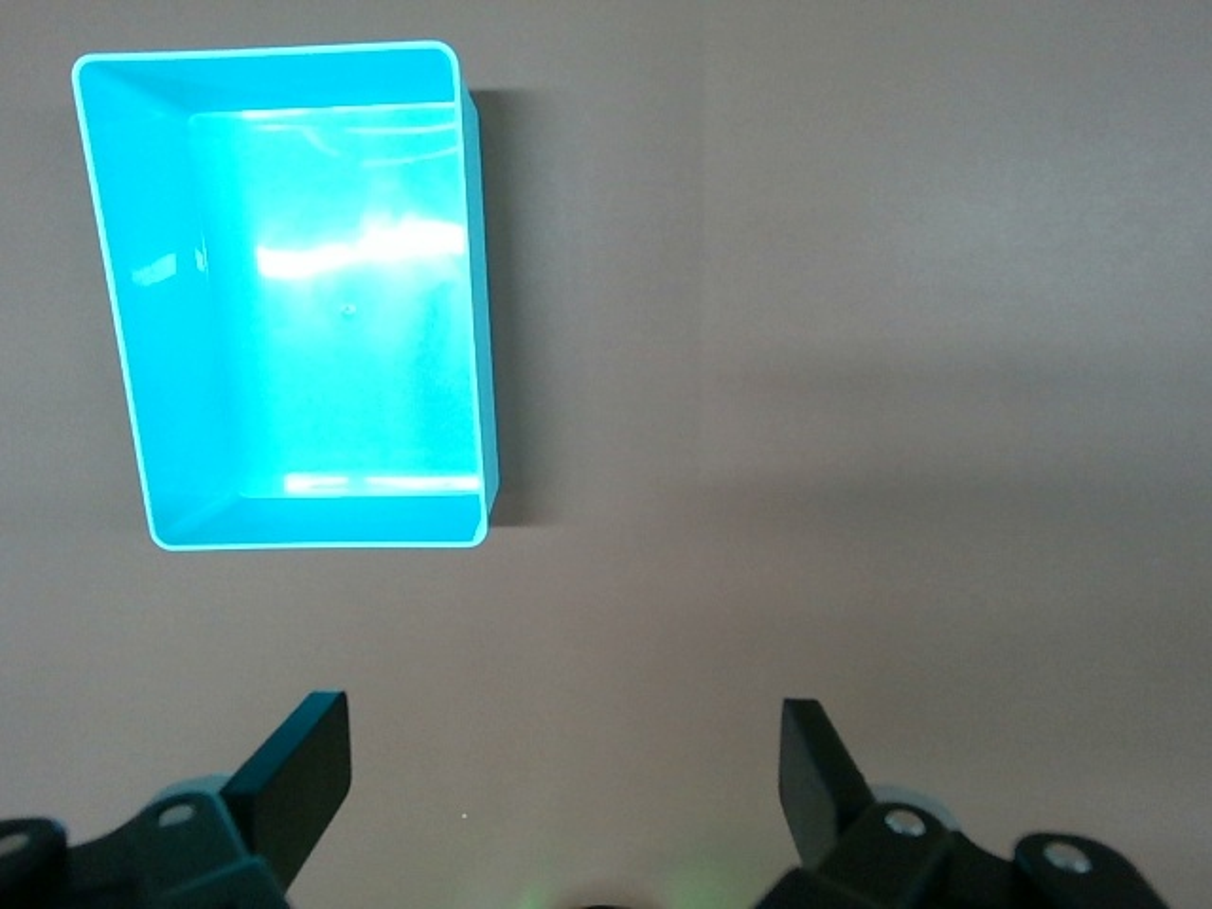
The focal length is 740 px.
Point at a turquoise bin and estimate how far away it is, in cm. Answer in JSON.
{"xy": [288, 197], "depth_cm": 55.6}
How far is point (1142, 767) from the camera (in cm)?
64.3
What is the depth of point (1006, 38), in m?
0.518
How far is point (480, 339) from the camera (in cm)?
51.7
